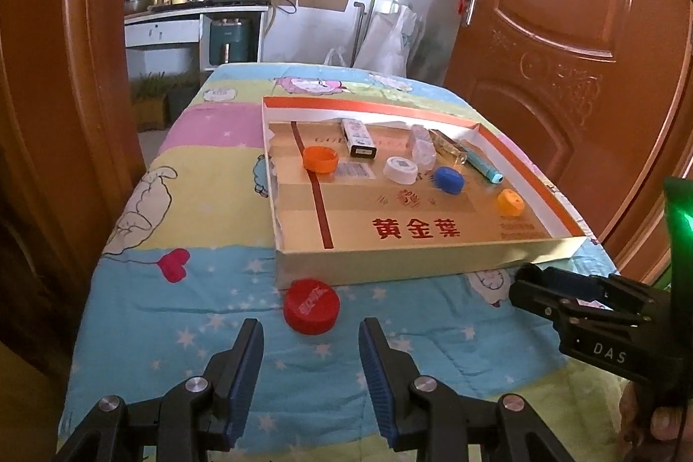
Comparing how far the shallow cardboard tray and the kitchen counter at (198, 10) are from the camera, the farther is the kitchen counter.
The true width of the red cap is 0.030 m.
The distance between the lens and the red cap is 0.155 m.
